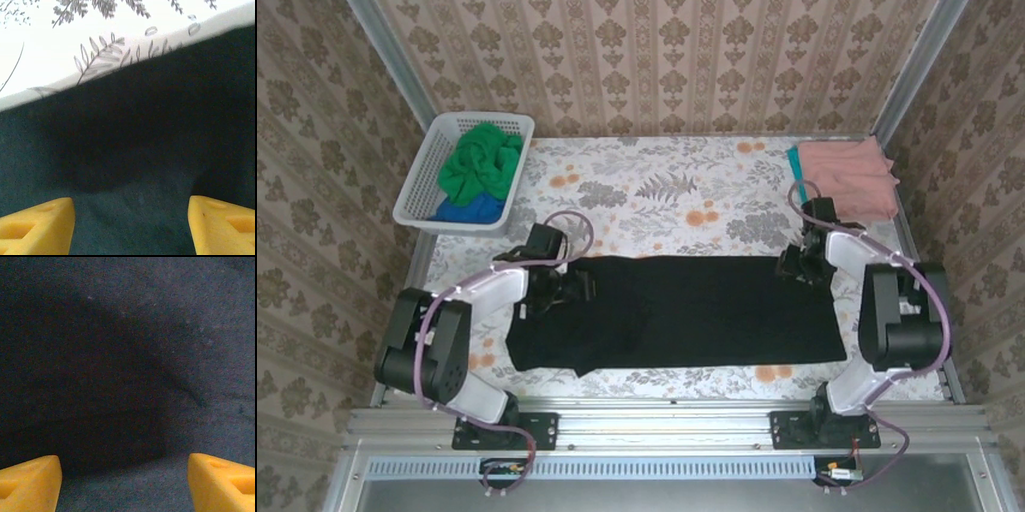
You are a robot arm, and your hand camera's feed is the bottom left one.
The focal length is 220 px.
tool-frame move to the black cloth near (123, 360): 0 millimetres to the left, then 38 millimetres up, then 23 millimetres forward
